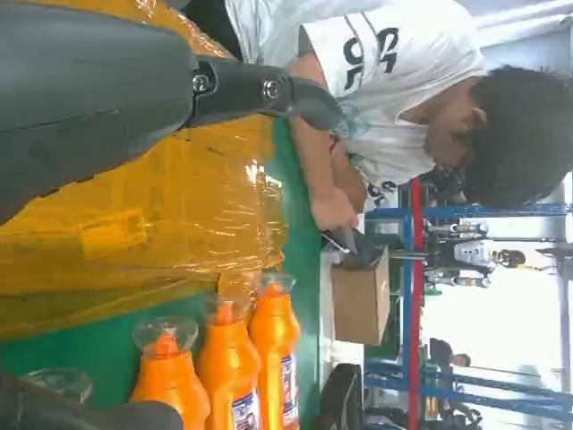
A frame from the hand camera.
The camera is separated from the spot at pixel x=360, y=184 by 42.4 inches.
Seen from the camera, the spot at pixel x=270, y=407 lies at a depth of 20.9 inches.
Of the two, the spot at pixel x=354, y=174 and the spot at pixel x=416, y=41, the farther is the spot at pixel x=354, y=174.
